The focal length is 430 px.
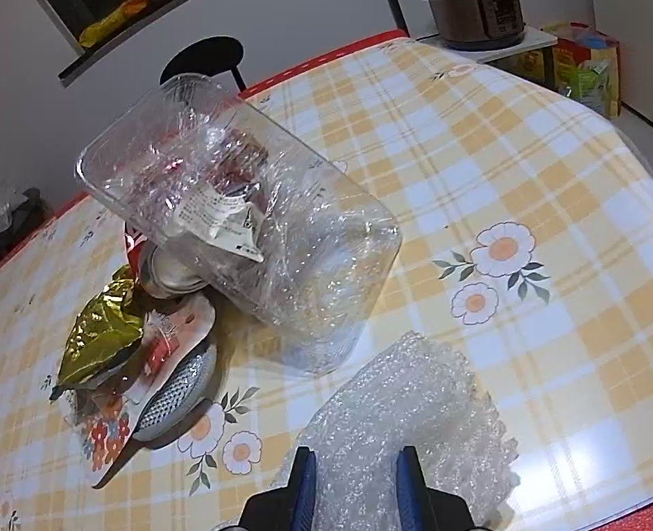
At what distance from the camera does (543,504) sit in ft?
0.470

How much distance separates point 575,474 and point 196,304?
0.789 feet

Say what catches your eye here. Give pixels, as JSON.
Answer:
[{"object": "white foam-mesh sleeve", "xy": [414, 436]}, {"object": "clear crumpled plastic container", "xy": [243, 220]}]

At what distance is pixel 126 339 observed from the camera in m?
0.255

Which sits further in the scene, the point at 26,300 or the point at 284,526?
the point at 26,300

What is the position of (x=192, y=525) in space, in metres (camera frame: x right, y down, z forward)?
(-0.080, 0.144, 0.202)

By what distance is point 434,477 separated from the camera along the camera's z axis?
112 mm

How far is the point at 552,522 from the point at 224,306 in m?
0.250

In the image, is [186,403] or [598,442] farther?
[186,403]

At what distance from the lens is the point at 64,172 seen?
131.0 centimetres

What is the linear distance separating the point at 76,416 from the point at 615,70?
1814 mm

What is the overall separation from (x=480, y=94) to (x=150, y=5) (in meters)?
1.224

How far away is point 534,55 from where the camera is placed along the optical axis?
1199 millimetres

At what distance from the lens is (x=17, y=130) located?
1.148 meters

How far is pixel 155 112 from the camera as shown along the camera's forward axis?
23.9 cm

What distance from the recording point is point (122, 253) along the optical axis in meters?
0.441

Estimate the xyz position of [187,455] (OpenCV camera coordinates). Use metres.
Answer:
(-0.088, 0.114, 0.235)
